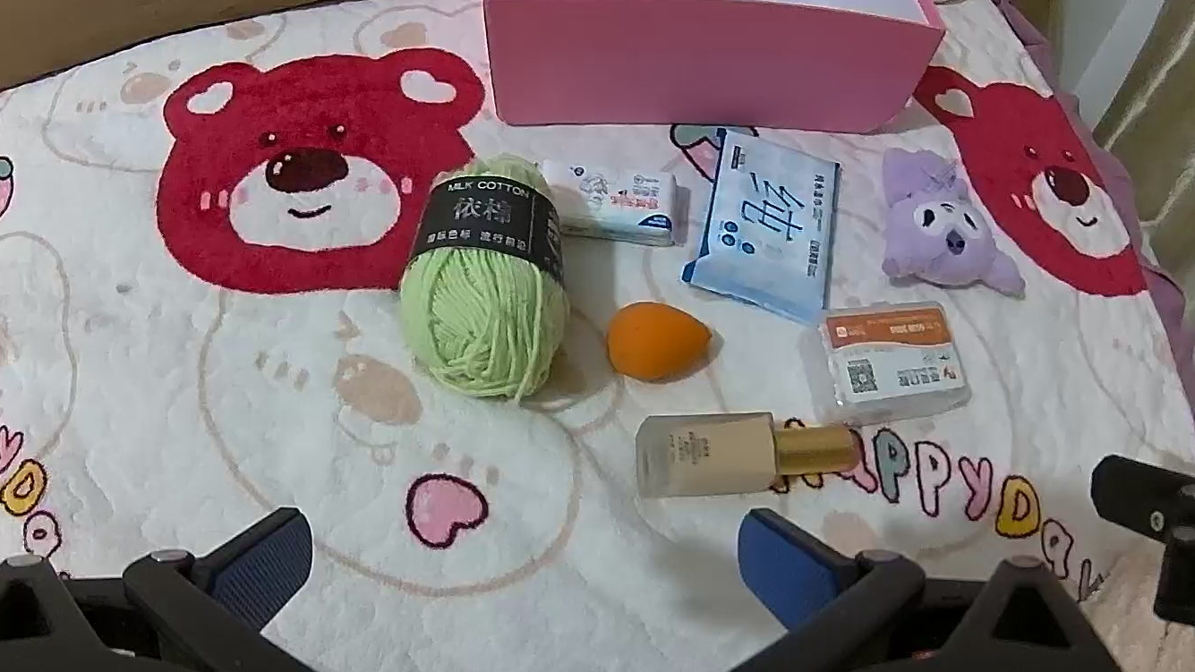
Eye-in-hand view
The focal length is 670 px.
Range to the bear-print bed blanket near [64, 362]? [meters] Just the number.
0.354

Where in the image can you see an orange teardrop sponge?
[657, 340]

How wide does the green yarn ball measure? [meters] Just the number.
0.079

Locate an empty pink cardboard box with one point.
[700, 58]

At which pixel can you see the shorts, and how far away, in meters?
shorts not visible

